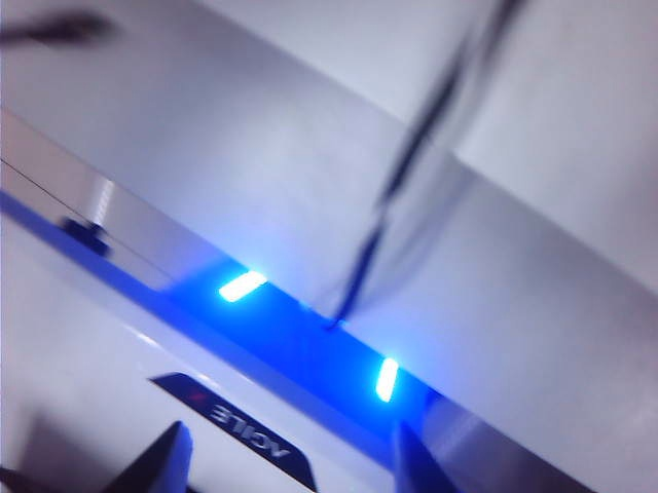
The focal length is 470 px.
**Question:** Range to pixel (154, 461), in millimeters? A rough figure will do.
**Answer:** 81 millimetres

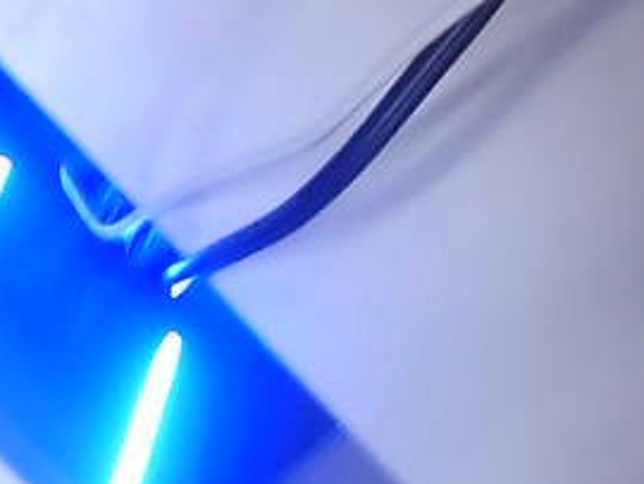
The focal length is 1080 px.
**Question:** Range to pixel (149, 60), in millimeters? A rough figure will do.
**Answer:** 267 millimetres

